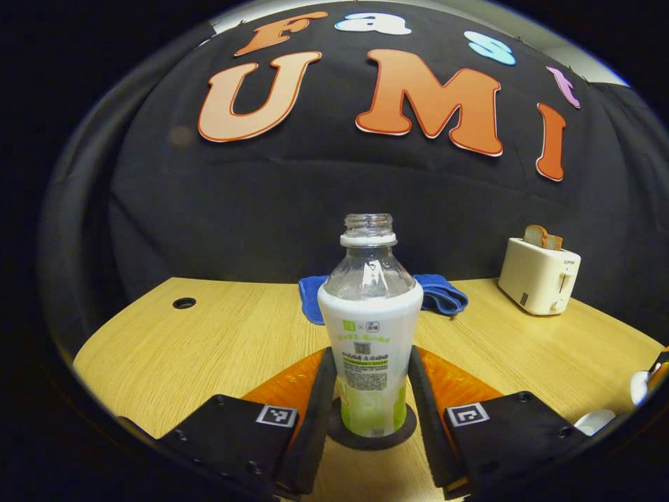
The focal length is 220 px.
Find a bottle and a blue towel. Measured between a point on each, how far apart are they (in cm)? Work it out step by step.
Bottle: pixel (371, 293), depth ≈ 9.5 cm
Blue towel: pixel (444, 300), depth ≈ 37.5 cm
Difference in the image plane ≈ 15.4 cm
Depth difference = 37.5 - 9.5 = 28.0 cm
Total distance = √(difference in the image plane² + depth difference²) = √(15.4² + 28.0²) = 32.0 cm
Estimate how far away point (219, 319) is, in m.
0.29
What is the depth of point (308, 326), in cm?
31.2
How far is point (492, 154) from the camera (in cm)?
40.6
